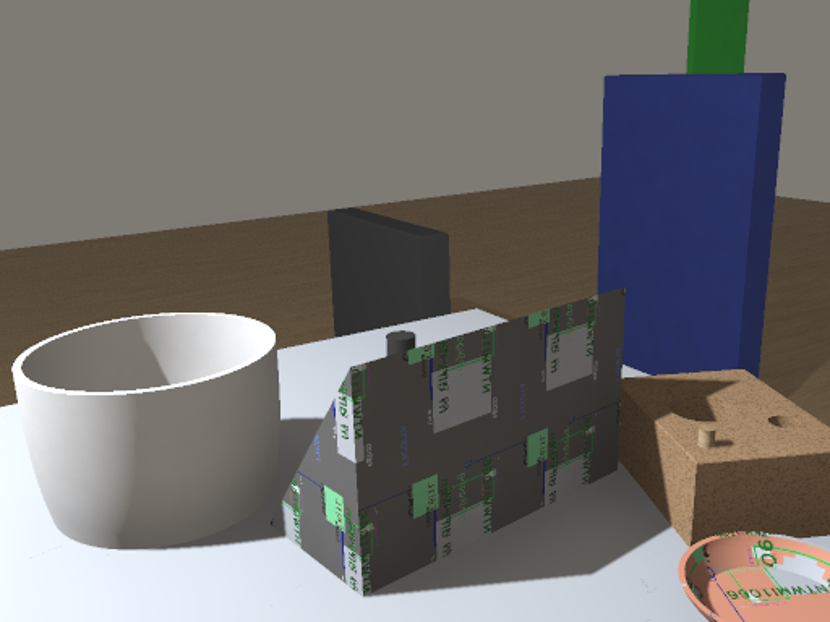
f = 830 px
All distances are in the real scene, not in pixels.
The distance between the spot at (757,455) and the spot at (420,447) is 137mm.
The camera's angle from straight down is 74 degrees.
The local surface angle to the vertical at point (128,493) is 5 degrees.
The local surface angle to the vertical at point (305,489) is 0 degrees.
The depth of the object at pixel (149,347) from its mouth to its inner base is 69mm.
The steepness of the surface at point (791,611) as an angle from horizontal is 0 degrees.
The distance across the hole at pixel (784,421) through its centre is 14mm.
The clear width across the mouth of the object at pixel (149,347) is 108mm.
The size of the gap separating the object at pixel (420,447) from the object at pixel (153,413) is 13mm.
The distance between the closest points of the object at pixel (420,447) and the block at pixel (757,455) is 4mm.
